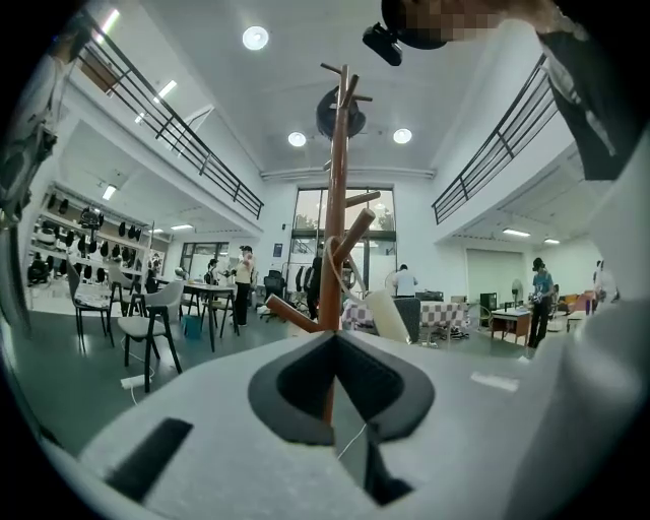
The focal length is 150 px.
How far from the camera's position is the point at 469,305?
354.6 cm

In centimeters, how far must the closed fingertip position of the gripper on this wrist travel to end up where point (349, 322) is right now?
135.4

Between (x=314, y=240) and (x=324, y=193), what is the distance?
181.6cm

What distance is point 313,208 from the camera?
16.738 ft

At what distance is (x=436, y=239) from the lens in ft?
13.83

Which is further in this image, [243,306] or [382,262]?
[382,262]

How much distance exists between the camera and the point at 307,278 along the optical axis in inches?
156.40

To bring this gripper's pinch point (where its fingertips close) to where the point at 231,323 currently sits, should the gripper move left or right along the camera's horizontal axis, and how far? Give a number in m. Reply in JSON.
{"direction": "left", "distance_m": 1.797}

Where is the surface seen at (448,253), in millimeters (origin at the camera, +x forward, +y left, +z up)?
(4168, -3775, 156)

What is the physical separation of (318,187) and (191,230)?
4616 mm

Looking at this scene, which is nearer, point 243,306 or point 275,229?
point 243,306

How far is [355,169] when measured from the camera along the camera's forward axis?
4.62 meters

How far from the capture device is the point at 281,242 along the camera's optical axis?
4629 millimetres

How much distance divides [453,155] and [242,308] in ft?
20.75

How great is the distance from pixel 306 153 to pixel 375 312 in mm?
5599

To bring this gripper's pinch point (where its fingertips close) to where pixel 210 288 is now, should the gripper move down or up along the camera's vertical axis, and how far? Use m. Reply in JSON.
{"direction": "down", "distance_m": 0.313}

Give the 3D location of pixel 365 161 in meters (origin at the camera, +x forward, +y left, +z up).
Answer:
(4.598, -1.197, 3.243)

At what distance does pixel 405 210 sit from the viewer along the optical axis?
4588 millimetres

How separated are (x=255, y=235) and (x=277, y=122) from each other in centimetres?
344.2

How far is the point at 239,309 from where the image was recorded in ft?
7.67

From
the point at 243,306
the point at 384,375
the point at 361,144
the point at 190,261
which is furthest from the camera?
the point at 190,261

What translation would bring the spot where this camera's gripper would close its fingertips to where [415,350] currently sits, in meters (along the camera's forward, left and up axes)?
(-0.039, -0.040, 0.002)

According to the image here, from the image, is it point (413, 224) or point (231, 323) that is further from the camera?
point (413, 224)

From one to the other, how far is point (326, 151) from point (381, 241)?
3389 mm

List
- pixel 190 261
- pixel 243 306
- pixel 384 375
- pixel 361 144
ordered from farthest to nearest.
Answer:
pixel 190 261, pixel 361 144, pixel 243 306, pixel 384 375

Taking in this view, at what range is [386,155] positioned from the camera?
168.50 inches

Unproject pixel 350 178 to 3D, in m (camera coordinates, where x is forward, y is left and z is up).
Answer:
(4.924, -0.740, 2.771)
